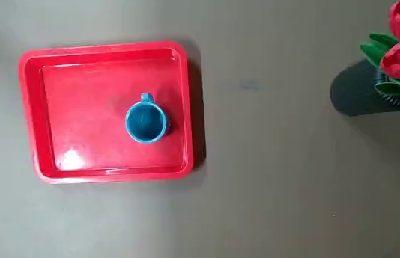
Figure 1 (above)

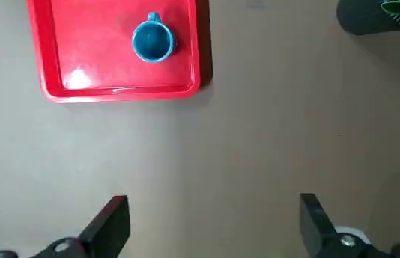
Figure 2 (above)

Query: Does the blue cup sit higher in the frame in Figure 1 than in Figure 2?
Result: no
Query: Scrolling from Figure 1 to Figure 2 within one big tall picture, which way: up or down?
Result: down
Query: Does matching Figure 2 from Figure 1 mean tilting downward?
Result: yes
